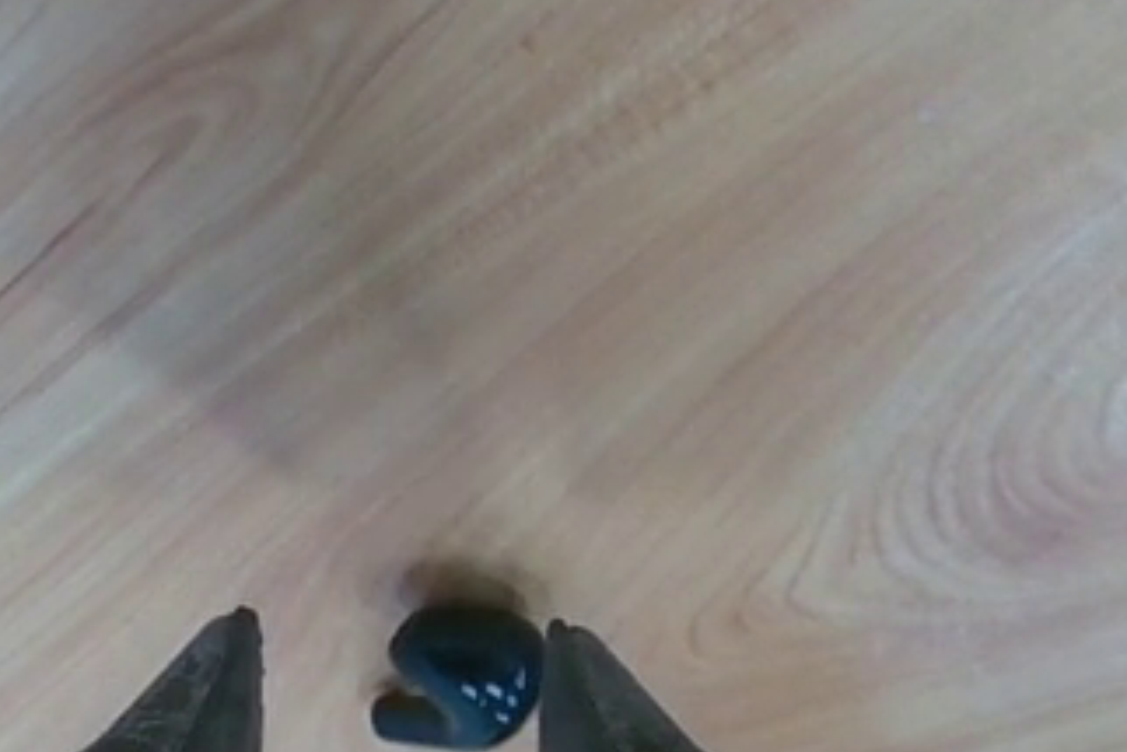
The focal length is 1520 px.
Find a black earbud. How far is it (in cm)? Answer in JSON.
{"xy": [463, 652], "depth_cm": 17.6}
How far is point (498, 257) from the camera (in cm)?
14.2
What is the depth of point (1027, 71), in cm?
12.3
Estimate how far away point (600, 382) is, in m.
0.152
